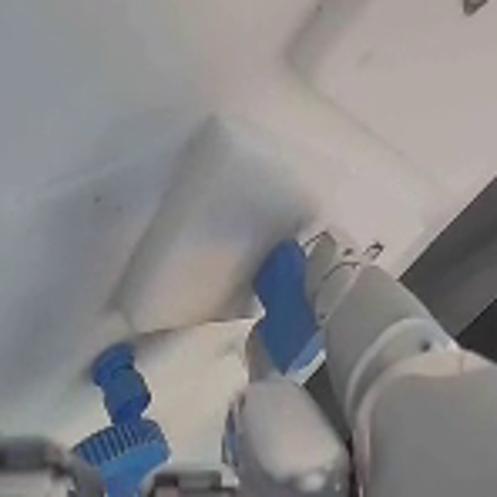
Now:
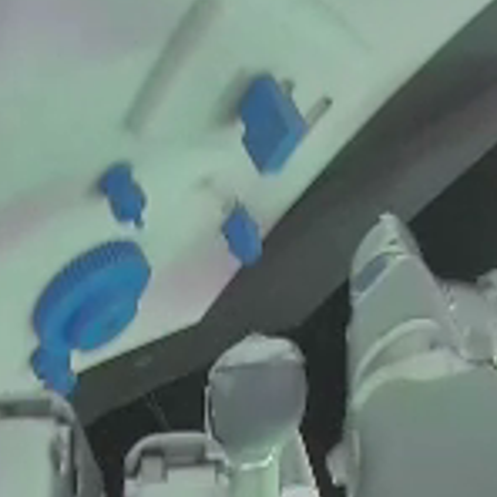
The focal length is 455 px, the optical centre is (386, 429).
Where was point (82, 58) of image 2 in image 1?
[29, 236]
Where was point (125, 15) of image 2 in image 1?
[84, 171]
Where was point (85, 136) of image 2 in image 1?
[58, 325]
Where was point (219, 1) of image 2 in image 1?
[227, 139]
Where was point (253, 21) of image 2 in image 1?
[277, 162]
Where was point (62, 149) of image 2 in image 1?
[28, 345]
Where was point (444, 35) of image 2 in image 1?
out of view
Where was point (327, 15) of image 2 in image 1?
[377, 144]
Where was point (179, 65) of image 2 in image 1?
[176, 230]
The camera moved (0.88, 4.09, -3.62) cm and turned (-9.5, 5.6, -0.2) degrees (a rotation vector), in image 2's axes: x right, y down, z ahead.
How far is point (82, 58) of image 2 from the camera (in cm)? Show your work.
Same point in image 1: (29, 236)
Lens distortion: too large to triangulate
Estimated depth ≈ 9.1 cm
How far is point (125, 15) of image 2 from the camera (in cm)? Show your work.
Same point in image 1: (84, 171)
Lens distortion: too large to triangulate
Estimated depth ≈ 9.1 cm
